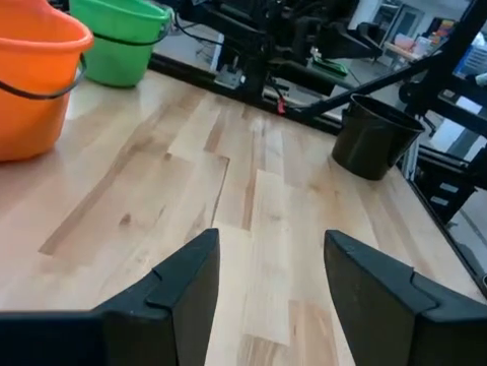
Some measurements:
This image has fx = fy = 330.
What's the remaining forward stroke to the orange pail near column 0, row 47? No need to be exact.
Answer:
Something like 17 centimetres.
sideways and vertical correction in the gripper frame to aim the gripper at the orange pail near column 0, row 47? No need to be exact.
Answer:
Move 19 centimetres left and 7 centimetres up.
